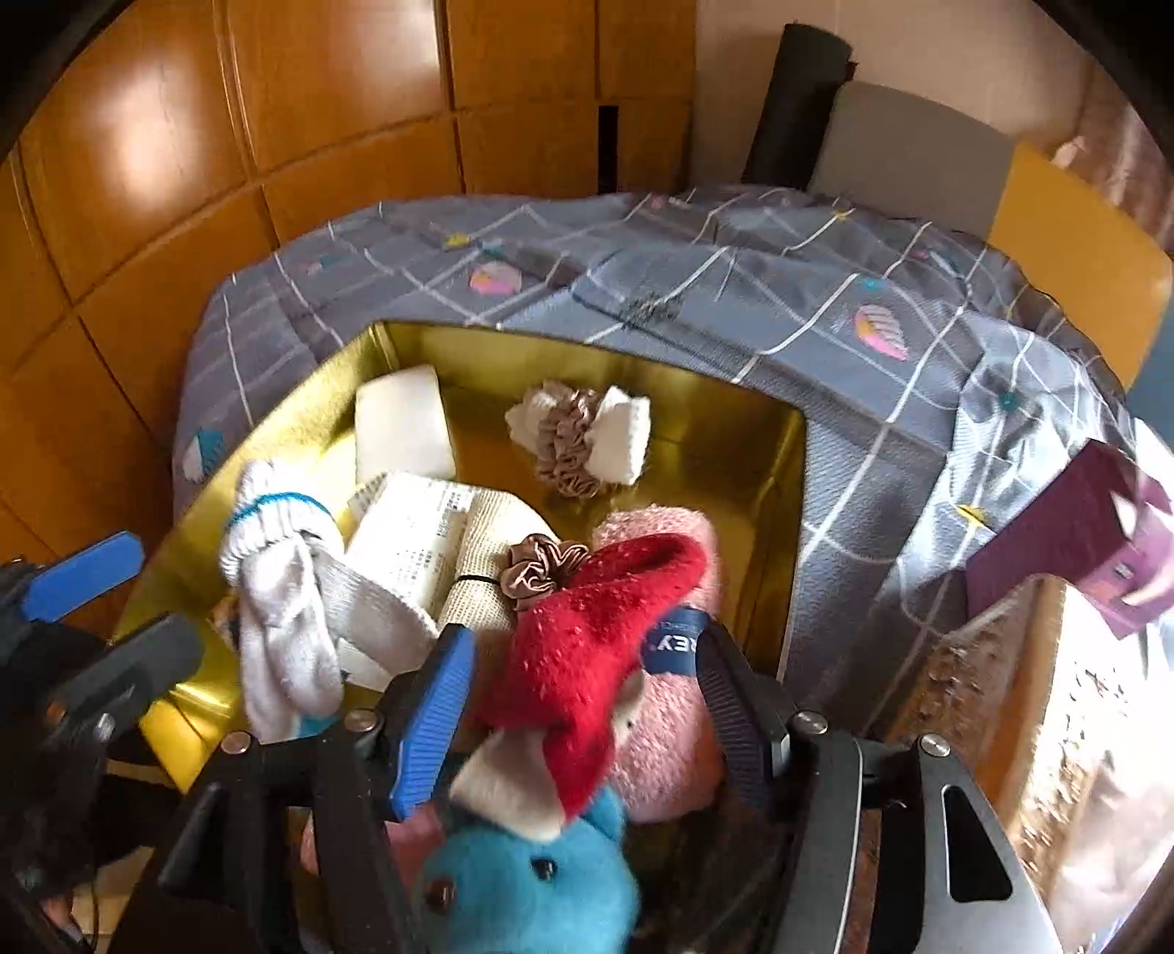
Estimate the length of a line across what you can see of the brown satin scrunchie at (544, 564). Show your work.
True size ≈ 3.2 cm
Edge pixels: (500, 587), (579, 542)
Size in pixels = sqrt((579 - 500)^2 + (587 - 542)^2) = 91 px
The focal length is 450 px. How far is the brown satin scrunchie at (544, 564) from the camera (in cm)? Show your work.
Distance = focal length * true size / size in pixels = 450 * 3.2 / 91 = 15.8 cm
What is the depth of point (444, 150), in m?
0.633
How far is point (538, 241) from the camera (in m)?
0.446
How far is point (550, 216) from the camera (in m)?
0.500
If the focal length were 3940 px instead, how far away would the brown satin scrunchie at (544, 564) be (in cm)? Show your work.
Distance = focal length * true size / size in pixels = 3940 * 3.2 / 91 = 138.5 cm
